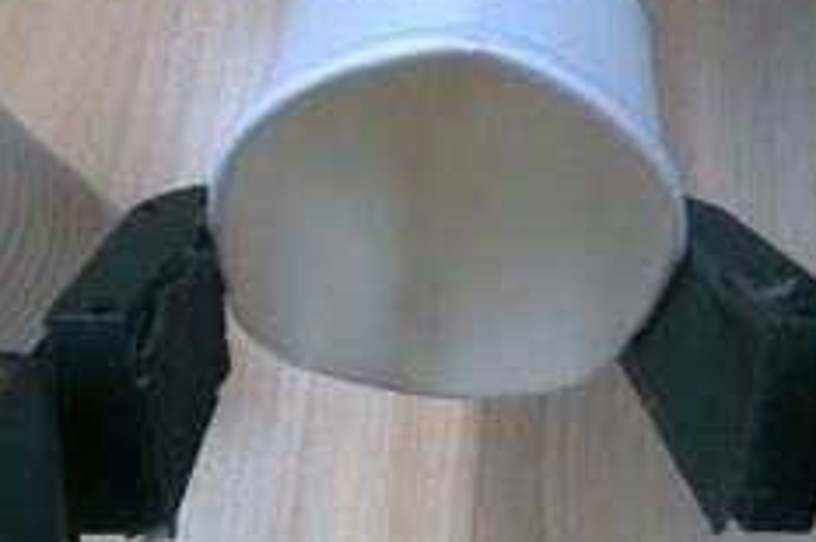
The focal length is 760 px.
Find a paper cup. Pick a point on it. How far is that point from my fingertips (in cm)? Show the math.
Where the fingertips would meet: at (442, 269), depth ≈ 11.2 cm
Paper cup: at (450, 201), depth ≈ 8.5 cm
Forward = object depth - fingertip depth = 8.5 - 11.2 = -2.7 cm
Right of the fingertips ≈ -0.1 cm
Down from the fingertips ≈ -0.8 cm
Total distance = sqrt(forward^2 + right^2 + down^2) = sqrt((-2.7)^2 + (-0.1)^2 + (-0.8)^2) = 2.8 cm
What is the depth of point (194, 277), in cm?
8.9
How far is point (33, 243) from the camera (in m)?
0.169
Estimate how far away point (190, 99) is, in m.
0.255
